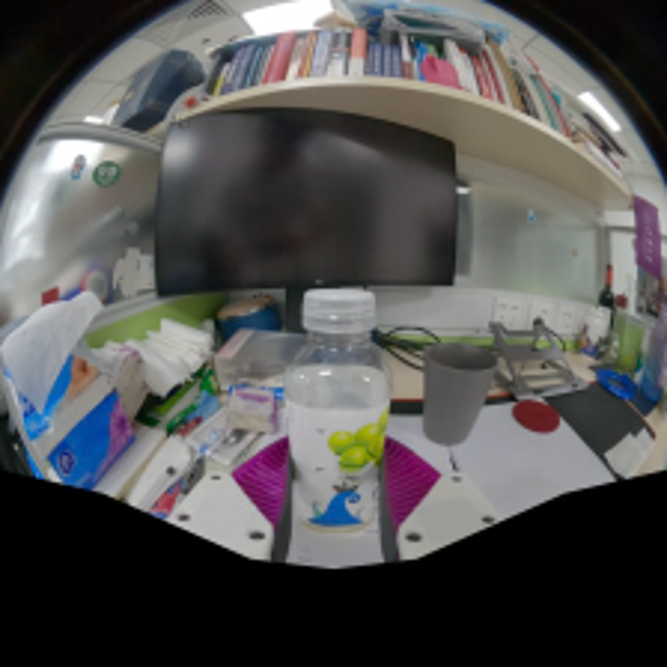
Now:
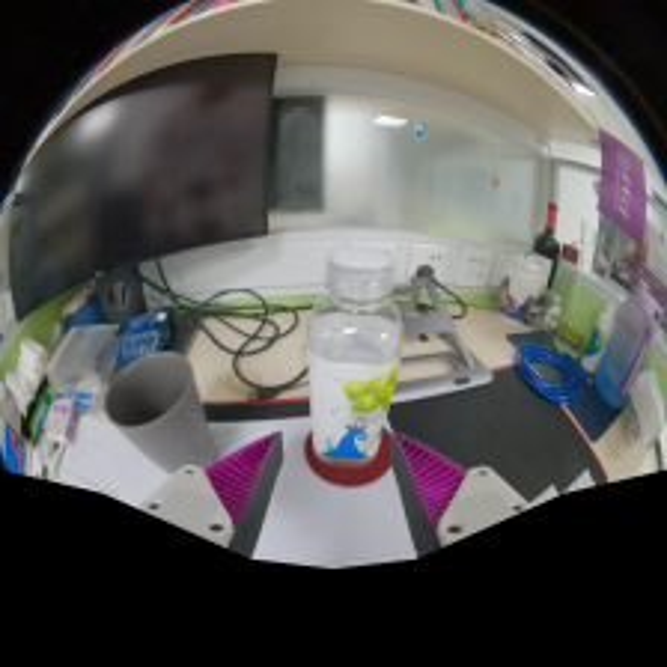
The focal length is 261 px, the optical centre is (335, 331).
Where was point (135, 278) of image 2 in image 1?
hidden
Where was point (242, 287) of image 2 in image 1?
[417, 326]
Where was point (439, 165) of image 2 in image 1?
[543, 242]
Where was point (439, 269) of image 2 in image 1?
[547, 320]
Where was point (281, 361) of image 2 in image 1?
hidden
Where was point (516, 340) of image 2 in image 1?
[594, 369]
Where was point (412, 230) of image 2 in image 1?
[529, 292]
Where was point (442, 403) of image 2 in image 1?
[568, 396]
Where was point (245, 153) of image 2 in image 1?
[444, 221]
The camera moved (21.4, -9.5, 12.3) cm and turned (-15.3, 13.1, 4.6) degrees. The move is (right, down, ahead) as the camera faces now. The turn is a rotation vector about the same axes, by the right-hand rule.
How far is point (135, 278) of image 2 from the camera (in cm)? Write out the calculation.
In image 1: hidden, so can't triangulate
Depth by eye ≈ 33.6 cm
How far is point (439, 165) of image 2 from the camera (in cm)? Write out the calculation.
In image 1: (543, 242)
Lens distortion: too large to triangulate
Depth by eye ≈ 38.8 cm
